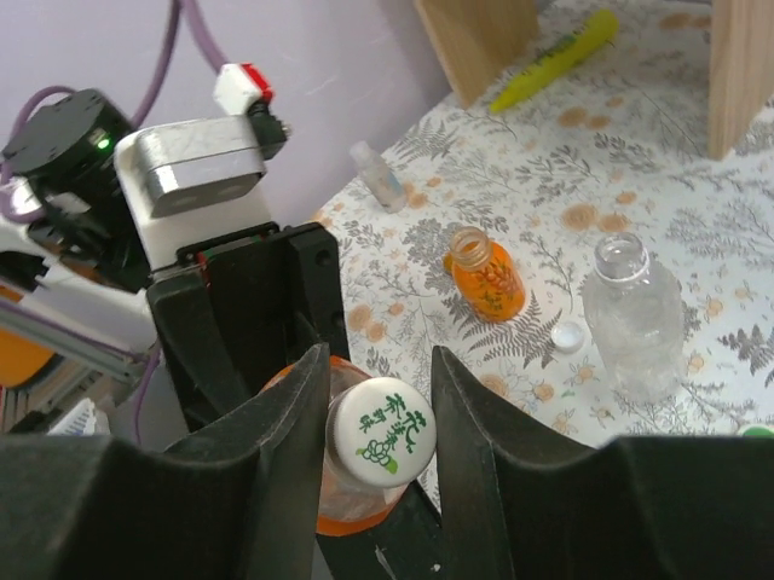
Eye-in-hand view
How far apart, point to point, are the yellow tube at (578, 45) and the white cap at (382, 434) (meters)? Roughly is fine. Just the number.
0.75

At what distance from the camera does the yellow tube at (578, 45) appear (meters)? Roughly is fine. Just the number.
0.69

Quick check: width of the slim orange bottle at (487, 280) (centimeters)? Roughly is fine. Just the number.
6

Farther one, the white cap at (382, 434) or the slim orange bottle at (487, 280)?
slim orange bottle

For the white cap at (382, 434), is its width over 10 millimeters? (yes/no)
Yes.

